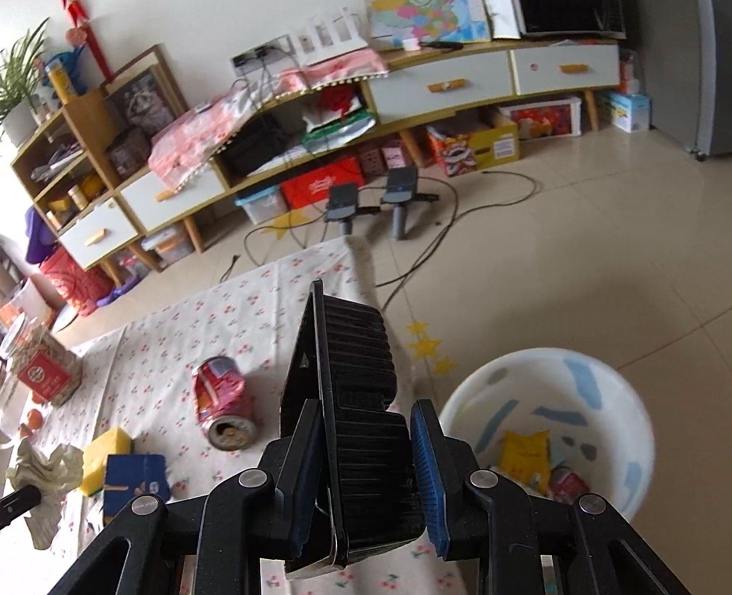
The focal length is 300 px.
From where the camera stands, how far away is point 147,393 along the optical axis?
0.39 m

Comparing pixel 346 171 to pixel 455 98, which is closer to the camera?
pixel 455 98

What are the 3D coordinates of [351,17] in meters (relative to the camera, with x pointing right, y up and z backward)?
(-0.054, 0.995, -0.987)

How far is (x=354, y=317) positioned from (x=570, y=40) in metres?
1.39

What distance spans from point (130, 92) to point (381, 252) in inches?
46.62

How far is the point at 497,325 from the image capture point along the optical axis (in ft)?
2.32

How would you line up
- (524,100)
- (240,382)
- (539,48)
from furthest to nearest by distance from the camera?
(524,100) > (539,48) > (240,382)

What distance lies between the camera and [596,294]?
0.68 metres

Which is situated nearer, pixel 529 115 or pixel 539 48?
pixel 539 48

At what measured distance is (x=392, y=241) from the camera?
992 mm

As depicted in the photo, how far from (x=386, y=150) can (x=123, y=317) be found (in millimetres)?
1206

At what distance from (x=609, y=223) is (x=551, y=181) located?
263 mm

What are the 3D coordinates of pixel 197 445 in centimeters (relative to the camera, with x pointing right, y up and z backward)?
(-17.4, -15.0, -31.8)

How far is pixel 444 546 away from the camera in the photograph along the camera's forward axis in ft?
0.20

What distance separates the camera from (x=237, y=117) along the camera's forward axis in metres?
0.98

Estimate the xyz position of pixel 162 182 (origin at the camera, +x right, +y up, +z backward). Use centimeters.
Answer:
(-70.2, 40.1, -105.3)

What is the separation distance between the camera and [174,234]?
1239 millimetres

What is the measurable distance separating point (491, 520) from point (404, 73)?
117.8cm

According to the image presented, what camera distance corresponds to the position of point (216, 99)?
1.06 m

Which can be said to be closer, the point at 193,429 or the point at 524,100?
the point at 193,429

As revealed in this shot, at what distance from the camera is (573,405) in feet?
1.04

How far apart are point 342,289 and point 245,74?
1.07 meters

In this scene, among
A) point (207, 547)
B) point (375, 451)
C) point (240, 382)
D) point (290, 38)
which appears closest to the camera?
point (207, 547)
